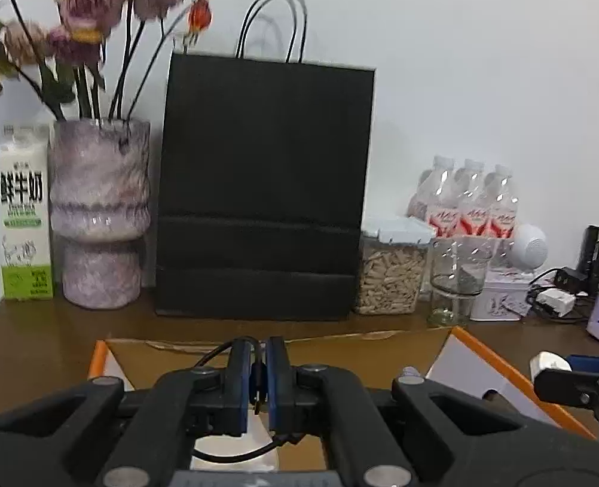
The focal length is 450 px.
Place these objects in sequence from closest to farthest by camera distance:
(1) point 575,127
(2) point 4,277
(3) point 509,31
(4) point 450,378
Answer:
(4) point 450,378 → (2) point 4,277 → (3) point 509,31 → (1) point 575,127

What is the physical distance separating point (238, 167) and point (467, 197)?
38.0cm

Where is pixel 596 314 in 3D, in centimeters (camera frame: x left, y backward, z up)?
(-47.1, -58.5, -11.2)

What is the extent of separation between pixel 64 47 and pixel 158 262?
11.11 inches

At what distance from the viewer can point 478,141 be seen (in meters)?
0.70

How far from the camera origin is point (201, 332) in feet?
1.72

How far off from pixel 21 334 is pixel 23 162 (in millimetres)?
218

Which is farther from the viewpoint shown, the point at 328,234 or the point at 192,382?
the point at 328,234

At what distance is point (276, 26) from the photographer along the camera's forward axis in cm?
59.4

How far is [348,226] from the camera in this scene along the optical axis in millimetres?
568

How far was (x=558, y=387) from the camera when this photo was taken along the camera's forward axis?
0.21m

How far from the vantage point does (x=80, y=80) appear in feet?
1.45

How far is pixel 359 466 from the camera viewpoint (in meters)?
0.06

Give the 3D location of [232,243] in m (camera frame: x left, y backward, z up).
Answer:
(0.082, -0.549, 0.000)

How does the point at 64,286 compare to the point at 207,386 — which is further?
the point at 64,286

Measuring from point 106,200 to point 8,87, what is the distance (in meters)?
0.28

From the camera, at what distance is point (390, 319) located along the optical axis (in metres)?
0.61

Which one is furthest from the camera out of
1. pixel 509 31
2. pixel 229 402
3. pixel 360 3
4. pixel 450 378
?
pixel 509 31

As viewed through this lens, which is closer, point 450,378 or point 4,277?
point 450,378

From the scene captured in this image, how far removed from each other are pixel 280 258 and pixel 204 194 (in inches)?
4.91

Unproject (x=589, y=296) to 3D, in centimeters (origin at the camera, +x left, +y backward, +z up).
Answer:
(-58.5, -75.7, -10.6)

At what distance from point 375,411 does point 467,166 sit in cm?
67.4

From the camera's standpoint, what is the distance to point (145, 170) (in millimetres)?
536
